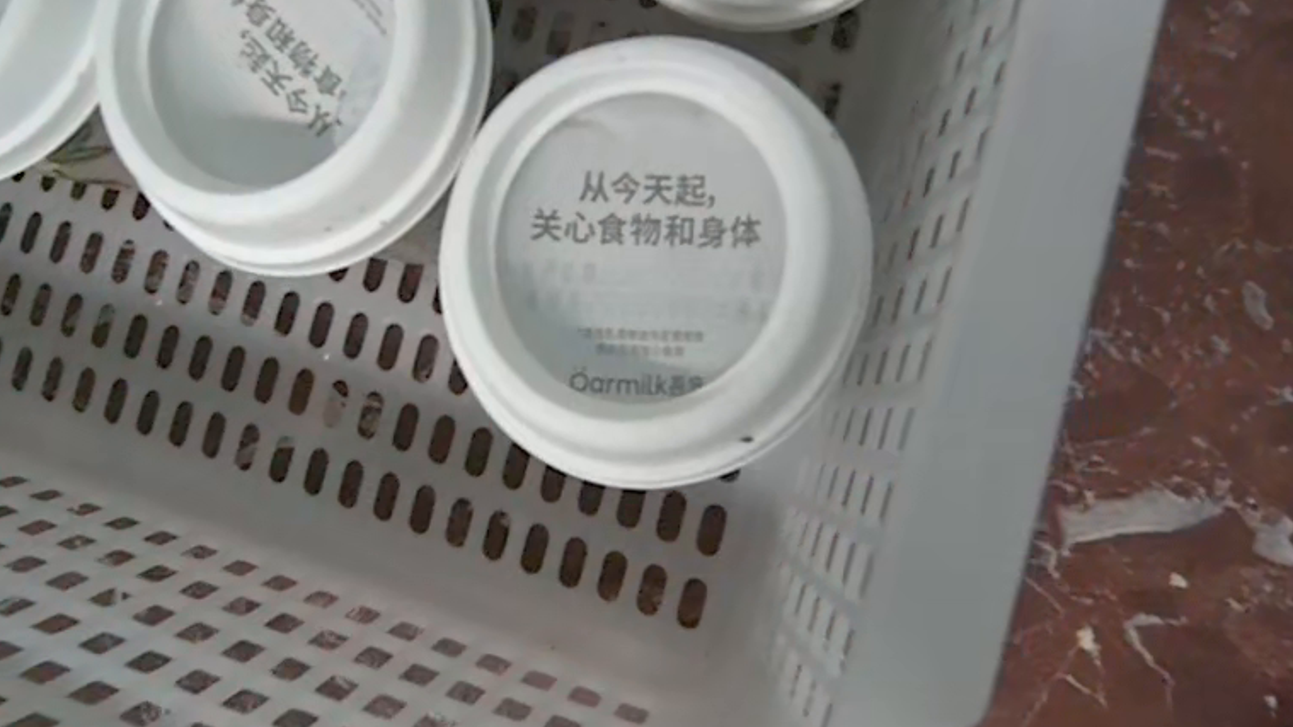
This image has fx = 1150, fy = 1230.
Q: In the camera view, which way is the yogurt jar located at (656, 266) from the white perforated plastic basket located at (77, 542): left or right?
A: right
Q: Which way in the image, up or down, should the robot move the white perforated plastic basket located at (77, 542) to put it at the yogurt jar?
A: up
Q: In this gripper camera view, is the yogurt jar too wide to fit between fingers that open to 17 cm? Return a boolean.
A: false
